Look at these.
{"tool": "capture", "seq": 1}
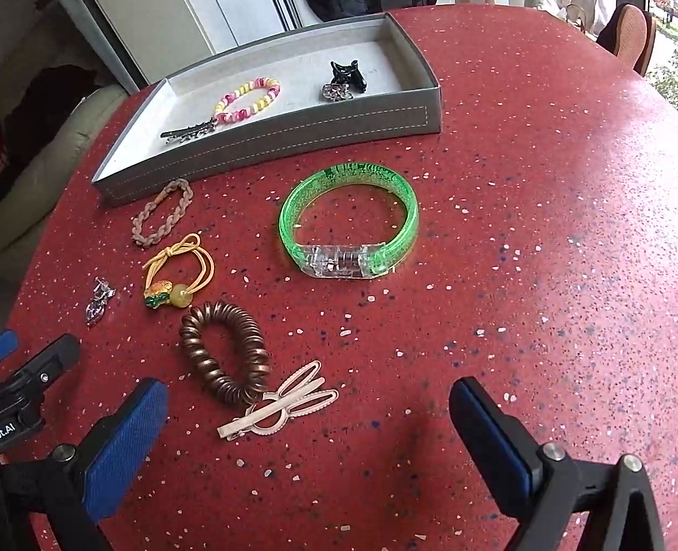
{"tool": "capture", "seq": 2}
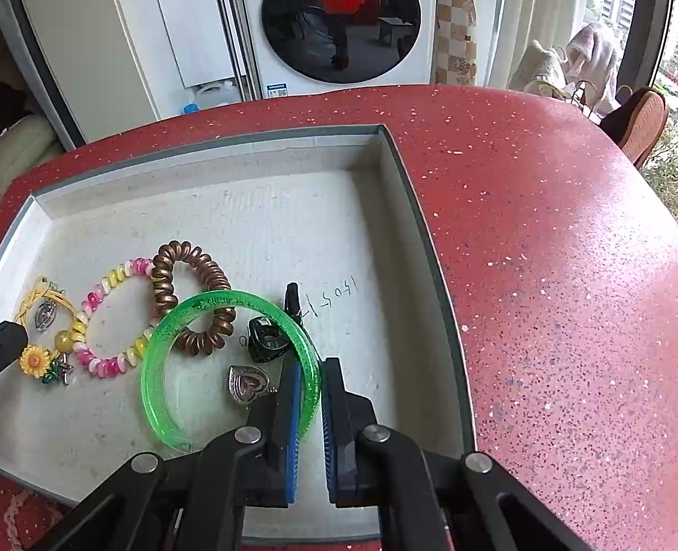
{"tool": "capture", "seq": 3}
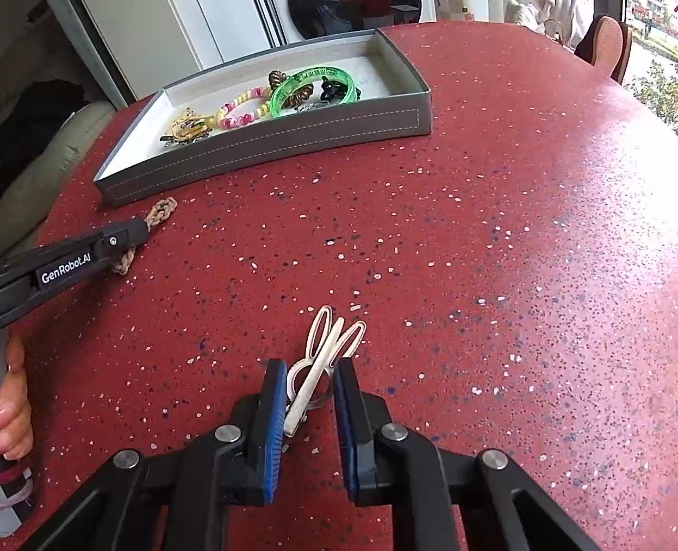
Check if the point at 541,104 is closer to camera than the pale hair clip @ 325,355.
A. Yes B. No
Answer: B
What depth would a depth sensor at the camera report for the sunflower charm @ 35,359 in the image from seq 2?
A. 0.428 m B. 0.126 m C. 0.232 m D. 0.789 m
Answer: B
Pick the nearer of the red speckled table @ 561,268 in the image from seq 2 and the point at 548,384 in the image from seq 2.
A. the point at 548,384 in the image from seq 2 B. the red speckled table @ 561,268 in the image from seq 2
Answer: A
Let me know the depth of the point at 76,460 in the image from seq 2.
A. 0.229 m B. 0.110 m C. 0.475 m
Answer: B
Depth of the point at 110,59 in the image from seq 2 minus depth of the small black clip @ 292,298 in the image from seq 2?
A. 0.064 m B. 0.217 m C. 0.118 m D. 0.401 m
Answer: D
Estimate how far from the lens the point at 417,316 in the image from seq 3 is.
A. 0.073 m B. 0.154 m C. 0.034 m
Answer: B
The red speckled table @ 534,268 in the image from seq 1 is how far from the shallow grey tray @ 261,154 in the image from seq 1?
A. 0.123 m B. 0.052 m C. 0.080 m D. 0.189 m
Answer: D
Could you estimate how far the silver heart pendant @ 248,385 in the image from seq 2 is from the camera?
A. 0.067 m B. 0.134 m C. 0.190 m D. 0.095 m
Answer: B
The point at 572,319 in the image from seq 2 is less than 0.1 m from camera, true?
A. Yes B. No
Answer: B
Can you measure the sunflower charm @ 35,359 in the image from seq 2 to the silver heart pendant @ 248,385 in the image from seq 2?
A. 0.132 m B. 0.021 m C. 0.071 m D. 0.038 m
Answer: A
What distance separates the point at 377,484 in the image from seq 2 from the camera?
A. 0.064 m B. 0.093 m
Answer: A
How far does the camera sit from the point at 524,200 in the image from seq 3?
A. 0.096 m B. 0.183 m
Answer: B
